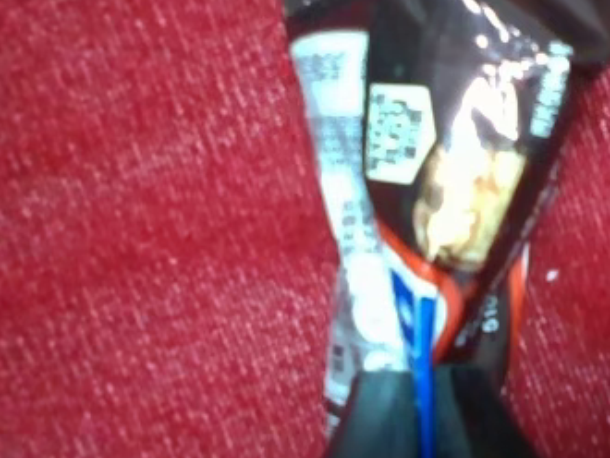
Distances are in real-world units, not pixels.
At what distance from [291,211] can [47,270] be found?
1.37 inches

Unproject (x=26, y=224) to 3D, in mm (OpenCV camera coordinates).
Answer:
(-37, -1, 155)

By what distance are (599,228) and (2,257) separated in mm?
79

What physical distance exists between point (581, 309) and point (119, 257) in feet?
0.201

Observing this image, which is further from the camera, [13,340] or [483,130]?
[13,340]

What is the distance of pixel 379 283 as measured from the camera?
0.117 metres

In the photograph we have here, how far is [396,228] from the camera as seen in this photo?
11.6 centimetres

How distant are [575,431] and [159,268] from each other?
0.058 m

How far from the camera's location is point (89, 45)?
14.8cm

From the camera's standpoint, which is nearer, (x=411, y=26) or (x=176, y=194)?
(x=411, y=26)

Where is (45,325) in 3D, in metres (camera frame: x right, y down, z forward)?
(-0.035, 0.013, 0.157)

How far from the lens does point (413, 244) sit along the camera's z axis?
0.115 metres

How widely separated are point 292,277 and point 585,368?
0.129ft

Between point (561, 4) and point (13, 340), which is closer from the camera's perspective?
point (561, 4)

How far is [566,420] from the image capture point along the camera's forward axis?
5.71 inches

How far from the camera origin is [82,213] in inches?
6.02

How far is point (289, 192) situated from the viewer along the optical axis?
14.7 centimetres

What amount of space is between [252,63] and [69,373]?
5.0cm

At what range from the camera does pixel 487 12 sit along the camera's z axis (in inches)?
4.55

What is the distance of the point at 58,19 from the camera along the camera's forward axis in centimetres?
14.9

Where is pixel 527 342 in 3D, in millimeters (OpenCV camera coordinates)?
(29, 15, 144)
